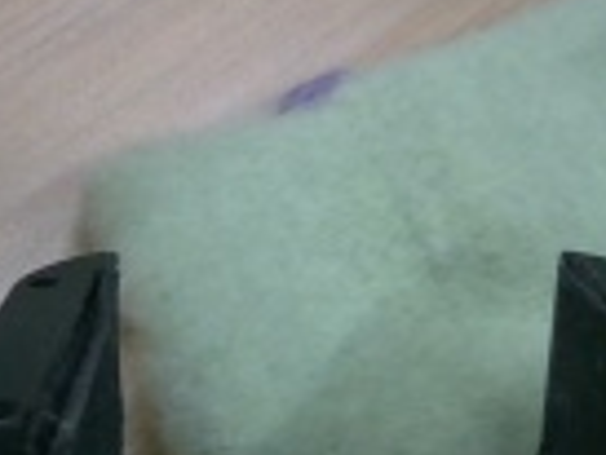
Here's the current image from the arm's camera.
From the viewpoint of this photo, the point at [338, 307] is 11.9 centimetres away.
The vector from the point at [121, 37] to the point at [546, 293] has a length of 7.7 centimetres.
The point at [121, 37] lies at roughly 15.1 centimetres from the camera.
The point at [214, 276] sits 11.6 centimetres from the camera.
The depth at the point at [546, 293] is 11.6 centimetres.
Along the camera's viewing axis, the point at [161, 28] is 15.4 centimetres out.
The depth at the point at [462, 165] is 12.9 centimetres.
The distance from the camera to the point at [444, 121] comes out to 13.4 centimetres.
